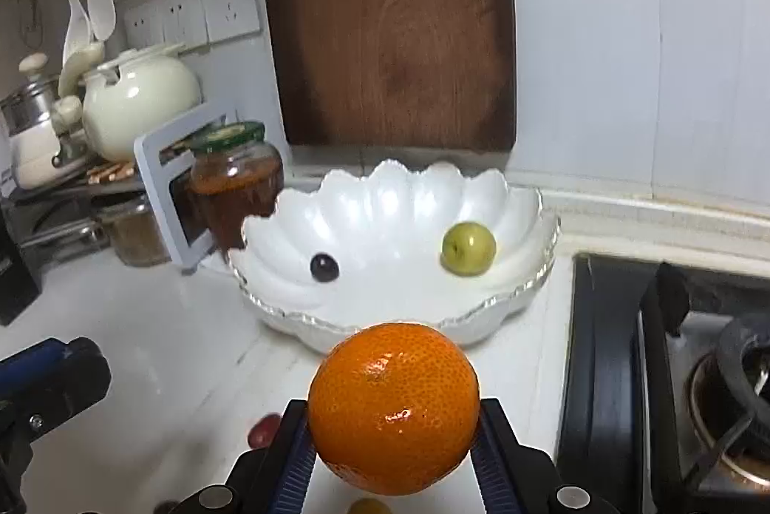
| estimated width of the green fruit | 49 millimeters. |
| the green fruit at pixel (468, 245) ↔ the gas stove at pixel (764, 393) distance | 267 millimeters. |
| the gas stove vs the white scalloped bowl nearer | The gas stove. |
| the dark grape range from camera | 422 millimeters. |
